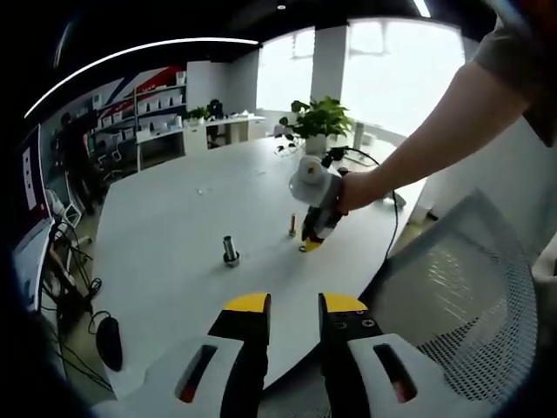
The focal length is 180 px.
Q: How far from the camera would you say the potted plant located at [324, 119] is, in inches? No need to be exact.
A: Approx. 37 in
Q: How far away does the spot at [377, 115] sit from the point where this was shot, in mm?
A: Approx. 2263 mm
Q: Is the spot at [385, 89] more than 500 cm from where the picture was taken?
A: No
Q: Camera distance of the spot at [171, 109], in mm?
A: Approx. 3900 mm
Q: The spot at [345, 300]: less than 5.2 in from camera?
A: Yes
